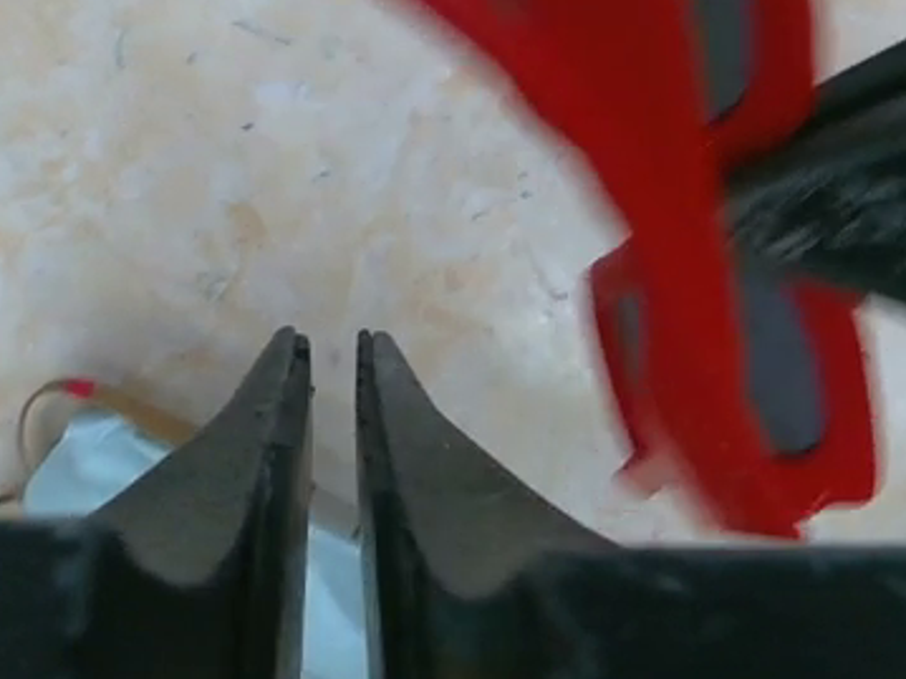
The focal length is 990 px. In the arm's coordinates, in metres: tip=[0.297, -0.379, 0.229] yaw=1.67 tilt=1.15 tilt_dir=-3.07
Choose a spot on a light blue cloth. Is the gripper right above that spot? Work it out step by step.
Light blue cloth: at (99, 455)
Spot straight below the gripper: (309, 447)
Offset right in the image ≈ -0.067 m
Offset up in the image ≈ -0.005 m
Image right, in the arm's axes = (cos(yaw), sin(yaw)) = (cos(1.67), sin(1.67)) = (-0.099, 0.995)
Image up, in the arm's axes = (-sin(yaw), cos(yaw)) = (-0.995, -0.099)
Move = offset right · image right + offset up · image up = -0.067 · (-0.099, 0.995) + (-0.005) · (-0.995, -0.099) = (0.012, -0.066) m
New position = tip + move = (0.297, -0.379) + (0.012, -0.066) = (0.309, -0.445) m
Distance to move = √(0.012² + (-0.066)²) = 0.067 m
Lined up (within 0.02 m)? 0.067 ≥ 0.02, so no
